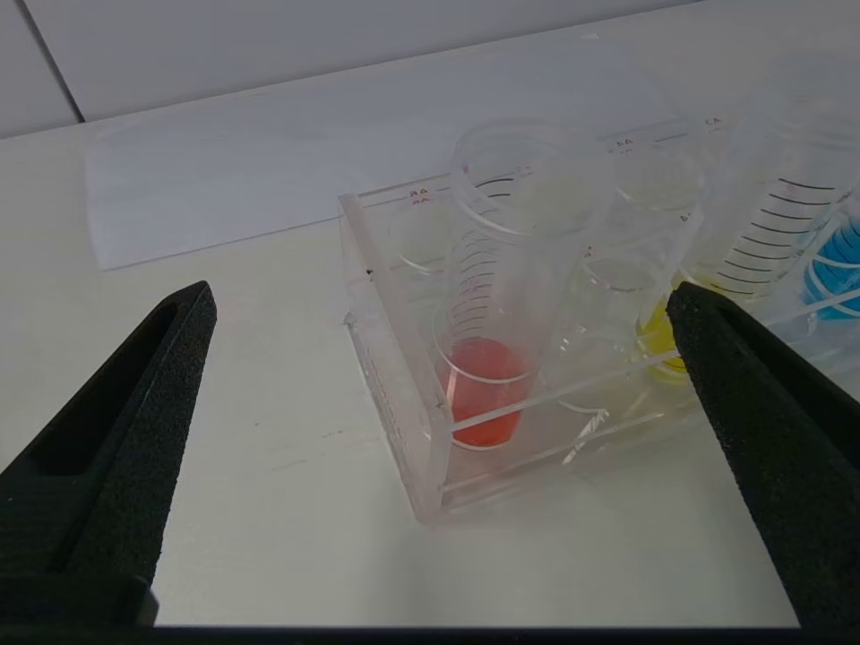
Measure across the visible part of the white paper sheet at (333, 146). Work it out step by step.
Real size ≈ 30.7 cm
Edge pixels: (87, 199), (648, 79)
Apparent size = √((648 − 87)² + (199 − 79)²) = 574 px
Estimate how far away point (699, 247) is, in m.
0.158
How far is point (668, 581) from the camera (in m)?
0.184
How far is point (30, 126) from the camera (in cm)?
30.8
